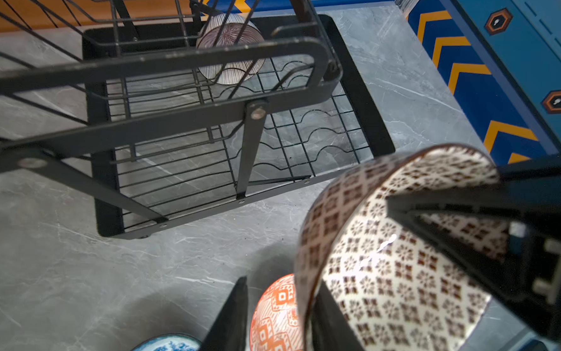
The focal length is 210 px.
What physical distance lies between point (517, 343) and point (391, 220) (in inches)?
17.63

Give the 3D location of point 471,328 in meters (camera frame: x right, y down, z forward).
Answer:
(0.107, 0.080, 0.122)

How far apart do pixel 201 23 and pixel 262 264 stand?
0.362m

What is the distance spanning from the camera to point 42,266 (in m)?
0.268

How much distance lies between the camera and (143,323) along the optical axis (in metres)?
0.273

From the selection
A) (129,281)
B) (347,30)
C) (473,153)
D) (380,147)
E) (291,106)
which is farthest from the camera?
(347,30)

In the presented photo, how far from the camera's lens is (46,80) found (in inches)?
2.64

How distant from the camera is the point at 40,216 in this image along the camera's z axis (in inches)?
11.03

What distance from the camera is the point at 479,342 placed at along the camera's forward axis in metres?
0.353

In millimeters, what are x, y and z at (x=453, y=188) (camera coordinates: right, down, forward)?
(94, 7, 116)

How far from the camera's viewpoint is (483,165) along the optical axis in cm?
9.8

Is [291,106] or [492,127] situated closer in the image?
[291,106]

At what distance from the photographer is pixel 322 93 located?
120 mm

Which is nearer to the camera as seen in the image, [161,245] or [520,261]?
[520,261]

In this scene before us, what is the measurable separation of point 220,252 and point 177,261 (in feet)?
0.189

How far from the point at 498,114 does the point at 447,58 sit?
0.181 meters

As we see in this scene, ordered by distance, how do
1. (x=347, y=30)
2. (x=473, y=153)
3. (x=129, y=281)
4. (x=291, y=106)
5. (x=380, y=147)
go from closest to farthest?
(x=473, y=153)
(x=291, y=106)
(x=129, y=281)
(x=380, y=147)
(x=347, y=30)

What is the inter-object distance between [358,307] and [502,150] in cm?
62.2

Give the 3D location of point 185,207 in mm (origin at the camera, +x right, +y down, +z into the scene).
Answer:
(-141, 44, 317)

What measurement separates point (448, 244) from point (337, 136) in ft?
0.993

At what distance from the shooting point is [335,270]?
141 millimetres

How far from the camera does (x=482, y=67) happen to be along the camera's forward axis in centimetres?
49.5

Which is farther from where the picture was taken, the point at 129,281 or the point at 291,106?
the point at 129,281
